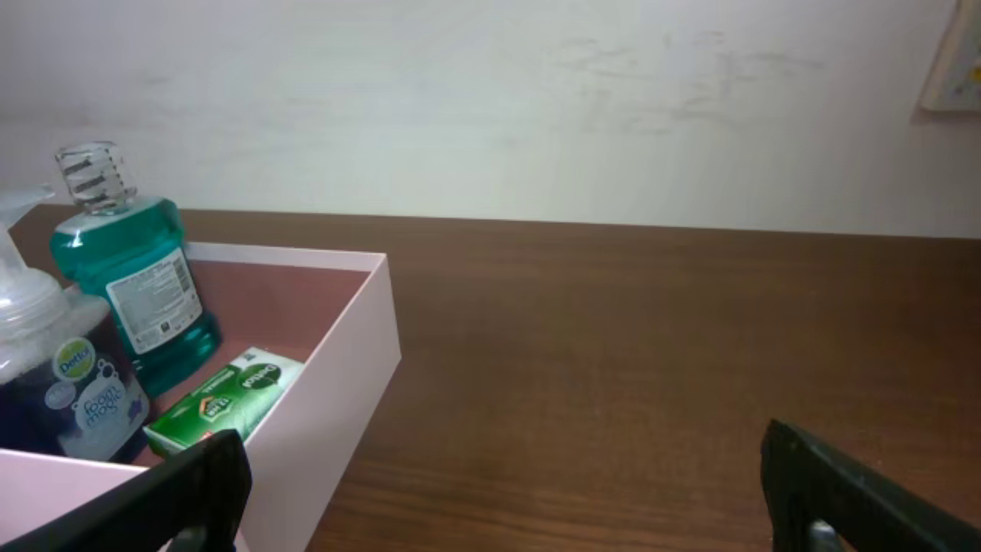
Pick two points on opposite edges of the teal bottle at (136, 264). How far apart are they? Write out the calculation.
Physical size ≈ 17.3 cm
Endpoints: (58, 153), (205, 361)
Size in the image = √((205 - 58)² + (361 - 153)²) = 255 px
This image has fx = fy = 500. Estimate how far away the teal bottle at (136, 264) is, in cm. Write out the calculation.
Depth = focal length × physical size / size in the image = 500 × 17.3 / 255 = 33.9 cm
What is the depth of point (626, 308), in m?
0.445
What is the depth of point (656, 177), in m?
0.572
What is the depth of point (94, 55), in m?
0.609
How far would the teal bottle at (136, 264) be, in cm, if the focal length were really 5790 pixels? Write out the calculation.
Depth = focal length × physical size / size in the image = 5790 × 17.3 / 255 = 392.8 cm
